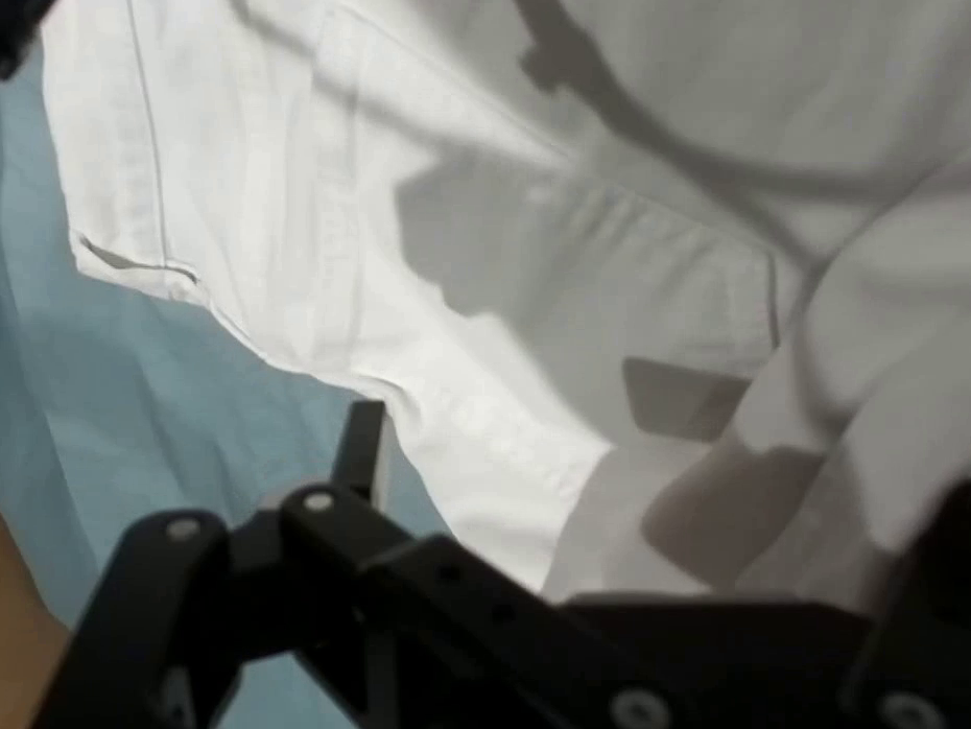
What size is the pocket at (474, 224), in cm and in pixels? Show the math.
Real size ≈ 15.6 cm
Edge pixels: (311, 123), (724, 379)
Apparent size = √((724 - 311)² + (379 - 123)²) = 486 px
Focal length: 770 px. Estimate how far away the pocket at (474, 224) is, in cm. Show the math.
Distance = focal length · real size / apparent size = 770 · 15.6 / 486 = 24.7 cm
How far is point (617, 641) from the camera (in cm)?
8.9
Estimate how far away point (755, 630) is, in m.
0.092
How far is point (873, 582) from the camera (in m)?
0.129
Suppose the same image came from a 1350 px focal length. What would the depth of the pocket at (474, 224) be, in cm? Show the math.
Distance = focal length · real size / apparent size = 1350 · 15.6 / 486 = 43.3 cm
